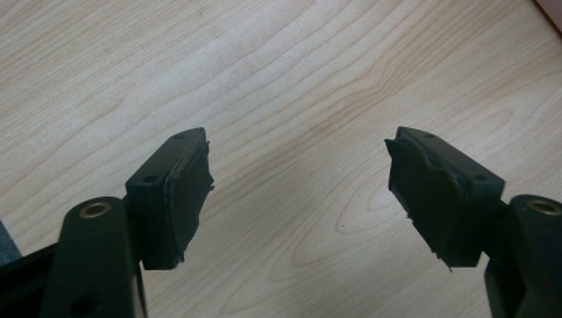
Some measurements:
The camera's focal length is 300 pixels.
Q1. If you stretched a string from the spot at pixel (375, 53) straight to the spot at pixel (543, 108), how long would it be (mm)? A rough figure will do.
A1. 104

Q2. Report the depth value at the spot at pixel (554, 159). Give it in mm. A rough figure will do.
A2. 170

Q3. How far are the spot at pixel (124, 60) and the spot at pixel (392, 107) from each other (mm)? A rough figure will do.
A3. 155

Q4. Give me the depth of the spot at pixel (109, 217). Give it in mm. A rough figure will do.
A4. 69

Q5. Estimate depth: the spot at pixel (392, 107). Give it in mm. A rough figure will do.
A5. 170

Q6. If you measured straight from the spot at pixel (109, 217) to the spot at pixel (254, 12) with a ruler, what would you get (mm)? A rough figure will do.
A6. 145

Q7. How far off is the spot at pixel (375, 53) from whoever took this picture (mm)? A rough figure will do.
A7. 172

